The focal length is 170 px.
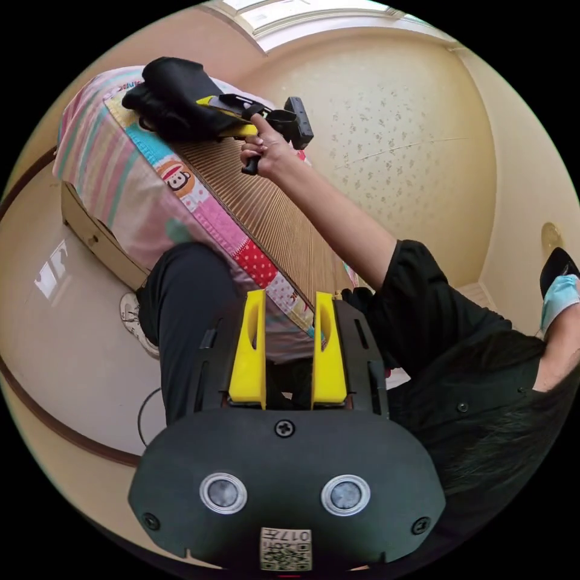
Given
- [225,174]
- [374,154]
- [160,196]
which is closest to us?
[160,196]

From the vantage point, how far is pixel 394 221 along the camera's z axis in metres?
1.670

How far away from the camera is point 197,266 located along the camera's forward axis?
11.00 inches

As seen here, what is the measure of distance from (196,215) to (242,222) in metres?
0.112

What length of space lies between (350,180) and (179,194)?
174.2 centimetres

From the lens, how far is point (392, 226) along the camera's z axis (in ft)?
5.659

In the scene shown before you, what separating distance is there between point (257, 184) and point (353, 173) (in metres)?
1.446

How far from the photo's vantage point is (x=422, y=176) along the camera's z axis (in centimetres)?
121.0

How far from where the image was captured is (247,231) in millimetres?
362

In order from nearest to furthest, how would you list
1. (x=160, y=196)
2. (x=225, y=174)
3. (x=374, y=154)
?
(x=160, y=196) < (x=225, y=174) < (x=374, y=154)

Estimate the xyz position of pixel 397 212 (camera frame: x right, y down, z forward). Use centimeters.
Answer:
(117.0, -95.1, 158.8)

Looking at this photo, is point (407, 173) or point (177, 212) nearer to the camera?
point (177, 212)

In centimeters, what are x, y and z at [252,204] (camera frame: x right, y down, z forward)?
(-11.1, -24.5, 40.6)

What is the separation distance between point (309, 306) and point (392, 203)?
5.780 ft

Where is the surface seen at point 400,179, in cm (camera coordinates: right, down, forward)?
(109.7, -121.6, 130.5)

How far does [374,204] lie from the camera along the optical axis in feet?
5.175

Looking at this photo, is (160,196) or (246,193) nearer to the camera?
(160,196)

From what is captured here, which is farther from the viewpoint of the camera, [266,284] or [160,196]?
[266,284]

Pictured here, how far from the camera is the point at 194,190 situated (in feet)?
0.818

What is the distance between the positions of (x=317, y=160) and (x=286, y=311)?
5.288 feet

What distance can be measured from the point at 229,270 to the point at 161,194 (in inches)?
8.42

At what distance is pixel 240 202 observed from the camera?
1.189 ft

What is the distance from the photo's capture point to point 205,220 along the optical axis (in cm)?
28.1
